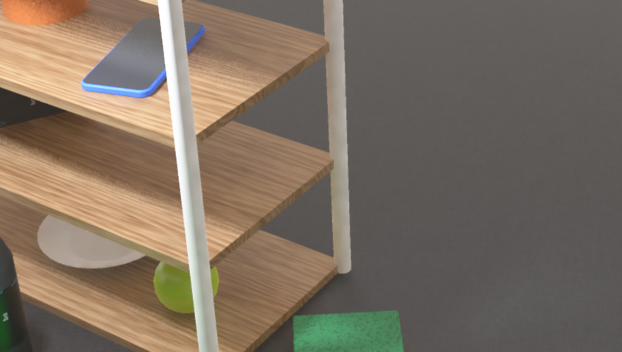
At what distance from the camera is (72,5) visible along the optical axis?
4.574ft

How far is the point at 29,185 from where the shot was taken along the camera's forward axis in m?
1.383

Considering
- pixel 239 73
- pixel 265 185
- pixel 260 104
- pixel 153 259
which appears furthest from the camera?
pixel 260 104

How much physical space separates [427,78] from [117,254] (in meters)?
0.597

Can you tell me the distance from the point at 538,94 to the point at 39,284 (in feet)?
2.532

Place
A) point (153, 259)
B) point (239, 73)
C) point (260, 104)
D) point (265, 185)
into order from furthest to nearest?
1. point (260, 104)
2. point (153, 259)
3. point (265, 185)
4. point (239, 73)

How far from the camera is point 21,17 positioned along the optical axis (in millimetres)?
1386

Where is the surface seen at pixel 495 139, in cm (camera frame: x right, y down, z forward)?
(25.1, -4.9, 172.3)

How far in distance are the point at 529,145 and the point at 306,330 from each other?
506 mm

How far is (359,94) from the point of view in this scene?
6.056 feet

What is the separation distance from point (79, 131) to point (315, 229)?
1.023ft

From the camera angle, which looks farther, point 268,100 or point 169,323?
point 268,100

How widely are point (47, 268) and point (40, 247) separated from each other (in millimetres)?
26

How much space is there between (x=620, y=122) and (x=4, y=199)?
2.747 feet

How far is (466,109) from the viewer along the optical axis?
179.5 centimetres

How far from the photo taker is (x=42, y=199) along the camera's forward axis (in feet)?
4.462

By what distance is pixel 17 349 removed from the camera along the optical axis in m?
1.340

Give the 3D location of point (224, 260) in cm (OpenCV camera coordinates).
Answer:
(-10.3, 10.0, 149.7)

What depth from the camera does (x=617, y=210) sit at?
5.153 feet

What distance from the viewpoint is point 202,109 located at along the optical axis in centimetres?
121.4

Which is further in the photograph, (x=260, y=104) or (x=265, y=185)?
(x=260, y=104)

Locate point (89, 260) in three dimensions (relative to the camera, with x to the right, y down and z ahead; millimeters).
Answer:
(-263, 100, 1500)

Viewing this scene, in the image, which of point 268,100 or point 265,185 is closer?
point 265,185
